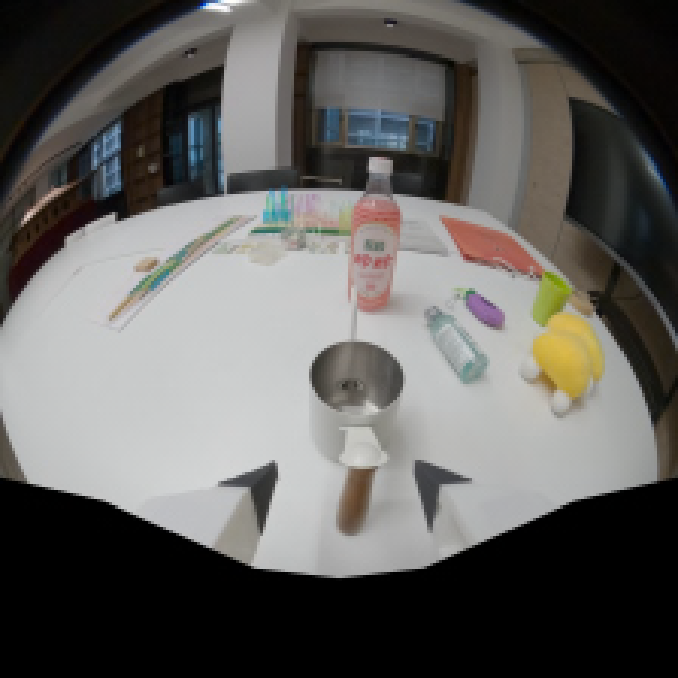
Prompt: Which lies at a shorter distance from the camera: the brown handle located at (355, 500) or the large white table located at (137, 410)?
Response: The brown handle.

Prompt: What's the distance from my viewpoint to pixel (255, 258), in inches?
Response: ~20.1 in.

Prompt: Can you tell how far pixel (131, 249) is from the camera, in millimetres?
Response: ~654 mm.

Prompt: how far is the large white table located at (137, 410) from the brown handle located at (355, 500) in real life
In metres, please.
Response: ~0.273 m.

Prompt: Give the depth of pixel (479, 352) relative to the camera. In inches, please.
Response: ~10.9 in.

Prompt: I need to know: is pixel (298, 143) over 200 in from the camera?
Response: No.

